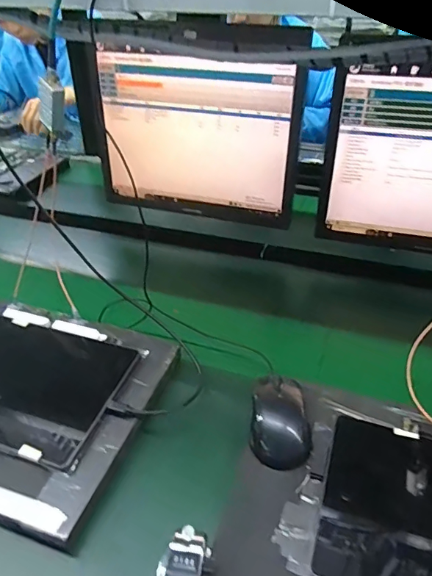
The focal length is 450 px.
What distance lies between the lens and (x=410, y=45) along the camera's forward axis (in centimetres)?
36.4

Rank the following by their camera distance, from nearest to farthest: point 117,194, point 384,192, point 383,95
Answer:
point 383,95 → point 384,192 → point 117,194

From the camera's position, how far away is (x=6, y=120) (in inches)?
58.50

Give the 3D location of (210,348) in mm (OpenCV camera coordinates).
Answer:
(-7, 81, 599)

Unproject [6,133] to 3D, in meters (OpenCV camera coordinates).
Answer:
(-0.691, -0.511, 1.482)

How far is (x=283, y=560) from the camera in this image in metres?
0.385

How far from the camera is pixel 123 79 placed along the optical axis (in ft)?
2.402

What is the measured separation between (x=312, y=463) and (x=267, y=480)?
4.9cm

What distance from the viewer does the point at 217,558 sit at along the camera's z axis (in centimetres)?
39.1

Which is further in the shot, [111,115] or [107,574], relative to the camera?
[111,115]

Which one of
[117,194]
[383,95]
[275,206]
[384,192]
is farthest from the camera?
[117,194]

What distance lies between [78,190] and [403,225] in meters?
0.782

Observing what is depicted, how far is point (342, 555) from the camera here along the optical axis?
819 millimetres

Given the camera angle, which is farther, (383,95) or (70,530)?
(383,95)

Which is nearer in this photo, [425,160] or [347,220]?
[425,160]

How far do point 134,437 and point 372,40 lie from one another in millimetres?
447

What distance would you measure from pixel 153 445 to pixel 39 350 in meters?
0.207

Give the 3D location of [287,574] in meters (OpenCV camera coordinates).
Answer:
(0.060, 0.241, 0.377)

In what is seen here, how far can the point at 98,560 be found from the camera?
41.8cm

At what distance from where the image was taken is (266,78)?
0.682 meters

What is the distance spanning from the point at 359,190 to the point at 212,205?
262 mm

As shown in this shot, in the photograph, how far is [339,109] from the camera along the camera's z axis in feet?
2.122

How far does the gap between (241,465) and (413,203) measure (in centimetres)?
48.7
